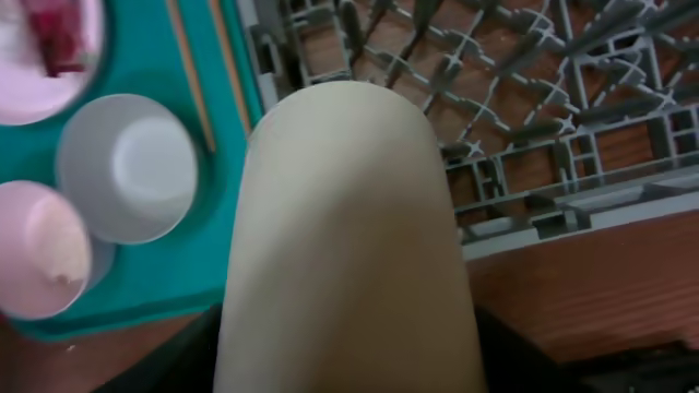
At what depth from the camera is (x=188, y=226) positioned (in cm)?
33.1

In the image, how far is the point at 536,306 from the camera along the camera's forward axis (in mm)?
304

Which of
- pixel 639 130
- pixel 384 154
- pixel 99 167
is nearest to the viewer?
pixel 384 154

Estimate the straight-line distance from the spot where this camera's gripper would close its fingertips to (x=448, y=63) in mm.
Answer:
177

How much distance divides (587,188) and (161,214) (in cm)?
35.6

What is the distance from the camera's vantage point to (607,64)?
0.261 metres

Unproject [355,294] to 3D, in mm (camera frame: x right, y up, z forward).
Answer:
(2, -19, 67)

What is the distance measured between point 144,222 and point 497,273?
0.313m

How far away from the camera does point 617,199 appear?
21.1cm

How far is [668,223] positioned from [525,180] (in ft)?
0.409

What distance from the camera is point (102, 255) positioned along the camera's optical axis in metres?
0.305

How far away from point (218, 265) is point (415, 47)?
26.0cm

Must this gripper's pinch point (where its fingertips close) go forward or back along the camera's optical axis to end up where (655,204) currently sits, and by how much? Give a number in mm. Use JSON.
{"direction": "forward", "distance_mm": 99}

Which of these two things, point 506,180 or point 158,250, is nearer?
point 506,180

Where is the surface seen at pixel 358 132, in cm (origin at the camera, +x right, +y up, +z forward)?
(0.3, 1.5, 8.8)

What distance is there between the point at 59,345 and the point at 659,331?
1.848 ft

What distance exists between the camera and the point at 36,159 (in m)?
0.343

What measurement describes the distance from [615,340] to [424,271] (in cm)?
33.0

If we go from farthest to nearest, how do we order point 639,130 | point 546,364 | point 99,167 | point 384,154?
point 99,167, point 639,130, point 384,154, point 546,364

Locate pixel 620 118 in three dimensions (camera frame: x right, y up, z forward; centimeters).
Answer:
(21.1, 5.9, 26.9)

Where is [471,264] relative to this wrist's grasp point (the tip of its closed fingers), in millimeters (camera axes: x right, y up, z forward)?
(109, -26, 213)

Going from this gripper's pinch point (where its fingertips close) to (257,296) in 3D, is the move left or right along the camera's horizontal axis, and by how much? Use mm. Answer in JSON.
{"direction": "left", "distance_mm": 18}

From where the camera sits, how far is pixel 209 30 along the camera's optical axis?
310 millimetres

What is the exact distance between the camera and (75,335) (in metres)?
0.348

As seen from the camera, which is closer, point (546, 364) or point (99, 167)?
point (546, 364)

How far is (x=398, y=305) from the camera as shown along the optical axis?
0.221ft

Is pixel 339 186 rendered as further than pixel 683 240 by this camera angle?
No
